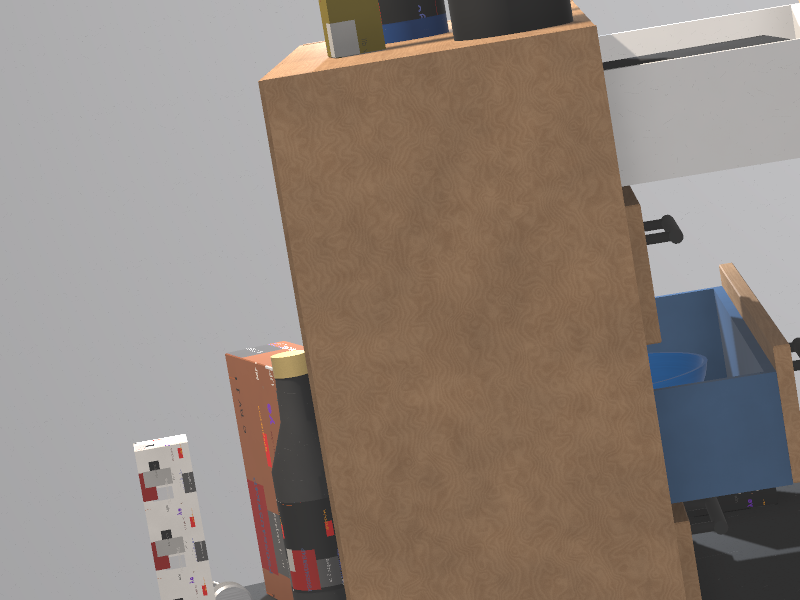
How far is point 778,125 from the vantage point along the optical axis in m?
2.09

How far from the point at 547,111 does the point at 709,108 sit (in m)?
0.11

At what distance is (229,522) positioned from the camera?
672.1cm

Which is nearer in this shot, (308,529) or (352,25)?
(352,25)

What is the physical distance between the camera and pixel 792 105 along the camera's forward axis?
6.841 feet

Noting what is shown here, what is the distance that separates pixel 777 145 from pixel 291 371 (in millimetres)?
503

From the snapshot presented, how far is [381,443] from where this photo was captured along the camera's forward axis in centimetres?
210.4

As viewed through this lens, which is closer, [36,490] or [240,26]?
[240,26]

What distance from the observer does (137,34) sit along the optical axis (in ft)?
21.62

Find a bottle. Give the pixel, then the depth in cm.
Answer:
(303,487), 241.0 cm

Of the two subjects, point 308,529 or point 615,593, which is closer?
point 615,593

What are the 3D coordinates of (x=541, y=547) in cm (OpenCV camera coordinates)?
(9.9, 17.3, 211.1)

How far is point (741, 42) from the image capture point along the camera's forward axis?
2.44 meters

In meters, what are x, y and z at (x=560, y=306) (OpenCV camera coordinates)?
(0.111, 0.005, 2.088)

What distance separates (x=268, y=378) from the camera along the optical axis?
2488 millimetres

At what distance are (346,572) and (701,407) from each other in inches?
10.83

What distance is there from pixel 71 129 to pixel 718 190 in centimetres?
158.2

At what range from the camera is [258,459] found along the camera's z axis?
2.57 metres
